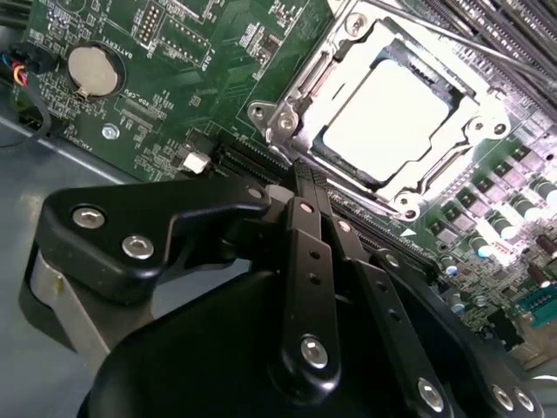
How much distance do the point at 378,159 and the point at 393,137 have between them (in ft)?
0.039

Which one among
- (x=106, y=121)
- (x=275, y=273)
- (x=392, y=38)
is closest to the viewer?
(x=275, y=273)

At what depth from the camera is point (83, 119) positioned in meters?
0.158

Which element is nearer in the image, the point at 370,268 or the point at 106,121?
the point at 370,268

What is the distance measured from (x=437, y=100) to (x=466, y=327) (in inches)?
3.54

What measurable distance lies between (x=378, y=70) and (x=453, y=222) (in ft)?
0.288

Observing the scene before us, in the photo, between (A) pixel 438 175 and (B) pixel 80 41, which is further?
(A) pixel 438 175

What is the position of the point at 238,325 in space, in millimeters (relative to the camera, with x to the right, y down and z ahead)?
(-8, 24, 70)

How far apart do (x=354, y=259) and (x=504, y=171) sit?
0.348 feet

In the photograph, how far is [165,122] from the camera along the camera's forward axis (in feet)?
0.517

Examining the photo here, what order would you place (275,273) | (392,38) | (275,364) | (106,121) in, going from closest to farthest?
(275,364), (275,273), (392,38), (106,121)

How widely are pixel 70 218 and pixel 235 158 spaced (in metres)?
0.098

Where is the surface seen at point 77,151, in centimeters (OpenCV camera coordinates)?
(-9.5, -2.7, 16.4)

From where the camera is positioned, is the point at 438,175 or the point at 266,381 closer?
the point at 266,381

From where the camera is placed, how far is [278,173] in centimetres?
16.8

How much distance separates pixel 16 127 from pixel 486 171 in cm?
21.9

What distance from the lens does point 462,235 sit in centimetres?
18.7

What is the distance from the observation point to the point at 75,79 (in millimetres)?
143

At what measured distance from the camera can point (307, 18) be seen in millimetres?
134

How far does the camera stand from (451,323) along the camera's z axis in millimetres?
96

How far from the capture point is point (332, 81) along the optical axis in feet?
0.459

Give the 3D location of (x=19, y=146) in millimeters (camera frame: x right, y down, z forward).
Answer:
(-102, -24, 136)

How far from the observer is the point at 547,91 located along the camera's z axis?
143mm
